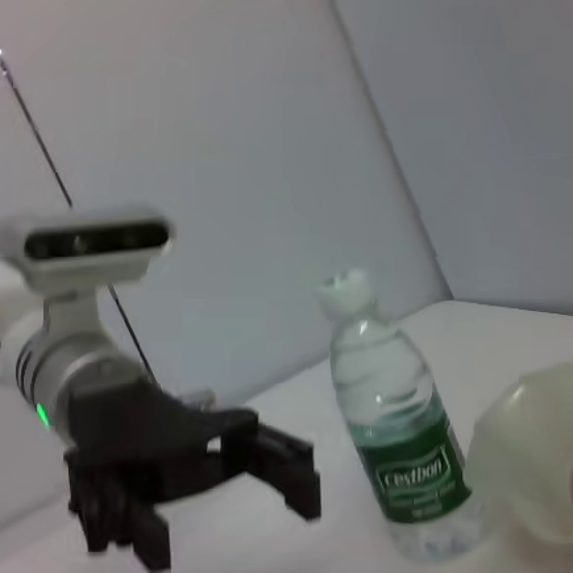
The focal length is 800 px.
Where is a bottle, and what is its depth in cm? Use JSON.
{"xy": [397, 436], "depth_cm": 45.6}
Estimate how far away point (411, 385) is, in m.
0.460
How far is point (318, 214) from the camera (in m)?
0.908
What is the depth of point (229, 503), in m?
0.660
